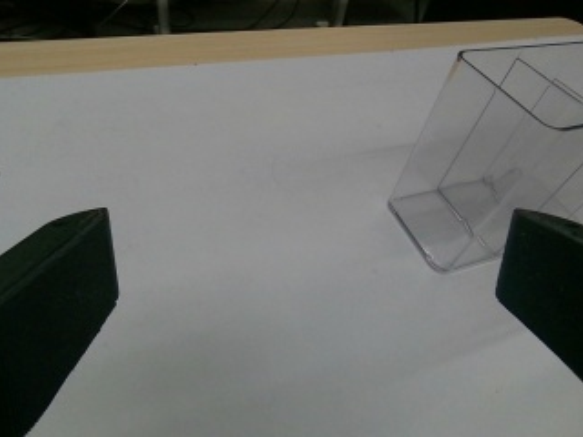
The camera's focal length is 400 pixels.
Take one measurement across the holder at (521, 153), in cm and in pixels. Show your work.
Actual size: about 9.8 cm
Opposite edges: (481, 49), (566, 212)
Size in the image = sqrt((566 - 481)^2 + (212 - 49)^2) = 184 px
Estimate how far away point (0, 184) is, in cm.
22.8
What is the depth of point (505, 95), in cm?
16.3
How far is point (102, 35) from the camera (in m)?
1.531
